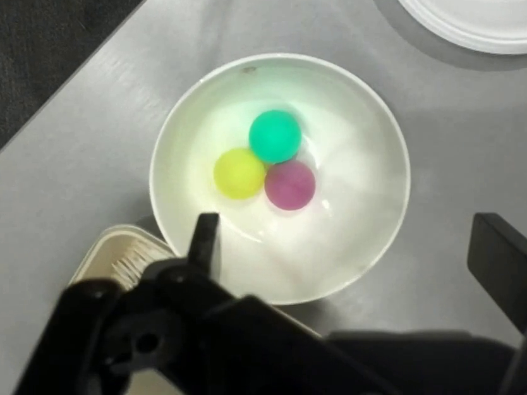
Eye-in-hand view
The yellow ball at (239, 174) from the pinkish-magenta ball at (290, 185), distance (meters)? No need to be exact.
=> approx. 0.04 meters
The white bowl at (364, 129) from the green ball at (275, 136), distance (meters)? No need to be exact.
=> approx. 0.06 meters
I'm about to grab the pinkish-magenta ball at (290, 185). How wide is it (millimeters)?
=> approx. 38 millimeters
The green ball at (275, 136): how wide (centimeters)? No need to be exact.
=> approx. 4 centimeters
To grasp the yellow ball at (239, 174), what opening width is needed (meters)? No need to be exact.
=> approx. 0.04 meters
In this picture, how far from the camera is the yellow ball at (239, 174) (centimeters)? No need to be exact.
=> approx. 35 centimeters
